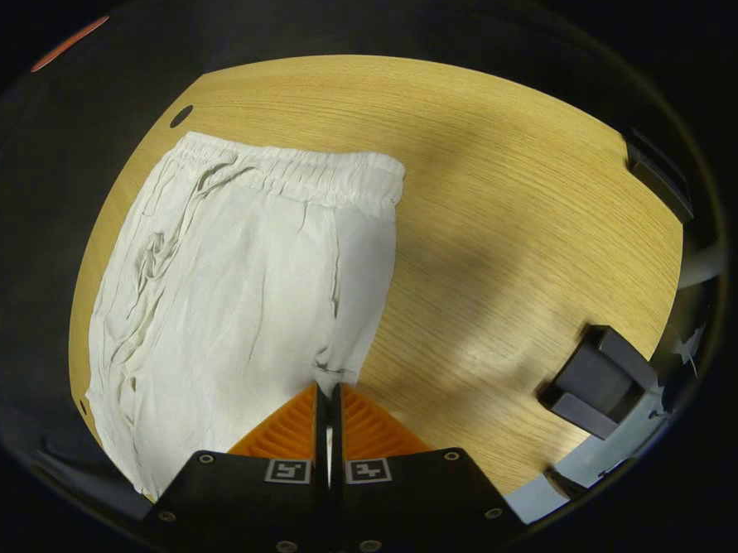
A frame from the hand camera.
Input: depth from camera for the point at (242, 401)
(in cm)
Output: It's 15.3 cm away.
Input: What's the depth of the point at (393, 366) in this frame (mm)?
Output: Its depth is about 139 mm.
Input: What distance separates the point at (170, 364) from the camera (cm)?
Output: Close to 17.8 cm.
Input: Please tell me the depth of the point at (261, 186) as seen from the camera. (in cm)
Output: Close to 18.6 cm.
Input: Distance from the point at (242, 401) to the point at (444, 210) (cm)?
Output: About 19.7 cm, straight-line.
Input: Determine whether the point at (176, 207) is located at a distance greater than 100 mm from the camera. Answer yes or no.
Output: Yes.
